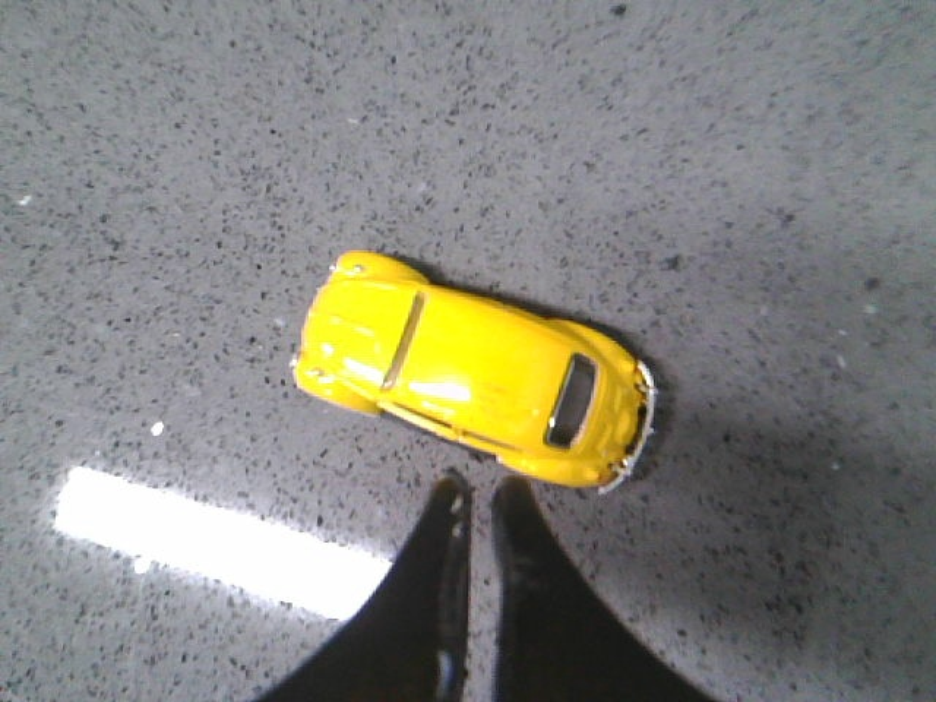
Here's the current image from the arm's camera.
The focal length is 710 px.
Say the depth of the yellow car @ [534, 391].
197 mm
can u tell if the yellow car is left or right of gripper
right
